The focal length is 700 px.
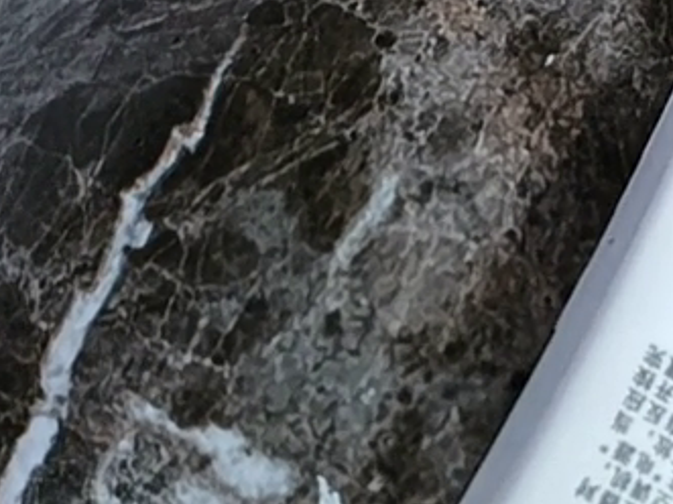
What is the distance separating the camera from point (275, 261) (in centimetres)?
10.5

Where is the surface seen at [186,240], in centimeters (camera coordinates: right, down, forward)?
(-2.3, -0.2, 10.6)

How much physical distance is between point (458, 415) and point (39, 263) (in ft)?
0.229

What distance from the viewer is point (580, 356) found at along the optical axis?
0.249 feet

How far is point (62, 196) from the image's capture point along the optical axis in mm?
108

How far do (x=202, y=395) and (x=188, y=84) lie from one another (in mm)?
50

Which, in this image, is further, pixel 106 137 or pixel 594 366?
pixel 106 137

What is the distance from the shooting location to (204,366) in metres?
0.102

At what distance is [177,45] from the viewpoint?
4.48 inches

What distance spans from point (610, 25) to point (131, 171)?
86 mm

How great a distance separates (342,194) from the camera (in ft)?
0.352

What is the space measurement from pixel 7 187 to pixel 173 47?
3.6 centimetres

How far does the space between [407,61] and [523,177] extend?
0.027m

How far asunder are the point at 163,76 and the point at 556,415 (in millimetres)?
82

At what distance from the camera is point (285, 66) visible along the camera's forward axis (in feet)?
0.369

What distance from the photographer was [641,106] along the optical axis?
0.110 m

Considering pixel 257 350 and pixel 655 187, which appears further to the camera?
pixel 257 350

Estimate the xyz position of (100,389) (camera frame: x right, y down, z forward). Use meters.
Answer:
(-0.036, 0.020, 0.101)

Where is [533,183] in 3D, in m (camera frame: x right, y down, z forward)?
(0.031, -0.011, 0.107)

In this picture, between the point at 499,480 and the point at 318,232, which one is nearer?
the point at 499,480

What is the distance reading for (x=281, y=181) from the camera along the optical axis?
108 millimetres
